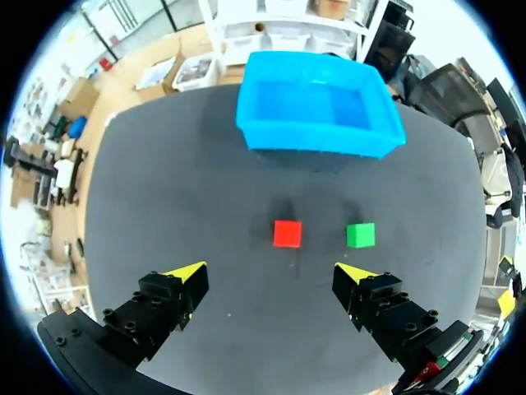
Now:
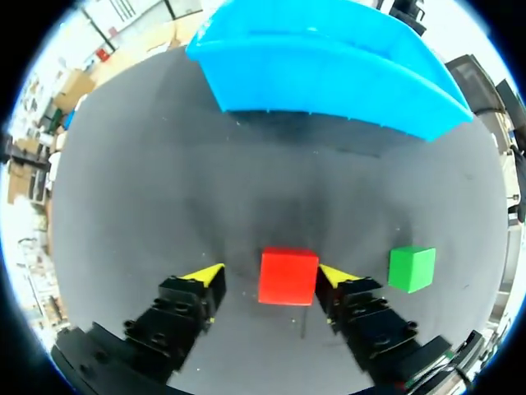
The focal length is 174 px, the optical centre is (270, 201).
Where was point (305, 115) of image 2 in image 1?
[296, 151]
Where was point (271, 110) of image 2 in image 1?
[277, 149]
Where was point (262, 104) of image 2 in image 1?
[271, 145]
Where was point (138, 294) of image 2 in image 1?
[191, 258]
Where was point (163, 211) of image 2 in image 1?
[216, 204]
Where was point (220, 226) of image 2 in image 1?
[251, 211]
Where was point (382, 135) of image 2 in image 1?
[342, 159]
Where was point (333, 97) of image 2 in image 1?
[309, 142]
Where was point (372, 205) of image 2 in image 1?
[332, 200]
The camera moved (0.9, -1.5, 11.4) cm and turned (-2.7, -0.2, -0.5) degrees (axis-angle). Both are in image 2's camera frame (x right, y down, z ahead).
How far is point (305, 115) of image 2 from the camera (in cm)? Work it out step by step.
Same point in image 1: (296, 151)
Lens distortion: too large to triangulate
Estimated depth ≈ 12.6 cm
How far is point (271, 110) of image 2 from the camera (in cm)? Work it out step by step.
Same point in image 1: (277, 149)
Lens distortion: too large to triangulate
Estimated depth ≈ 12.7 cm
